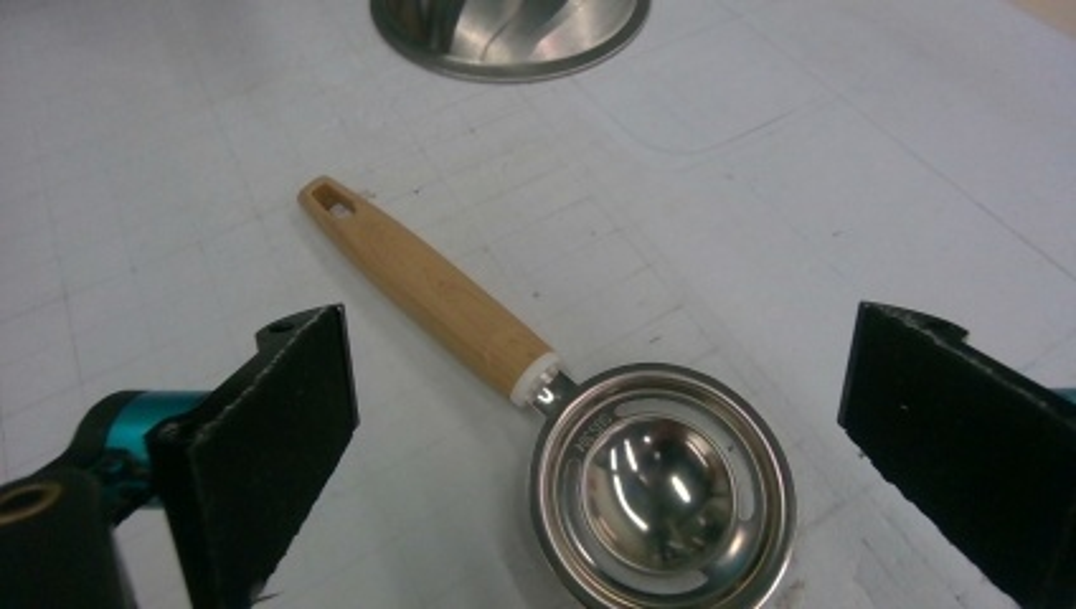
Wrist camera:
> At what distance from the camera does the wooden handle appear?
Options: 38.0 centimeters | 18.0 centimeters
18.0 centimeters
> Looking at the picture, what's the actual width of the wooden handle in centimeters?
2.1 centimeters.
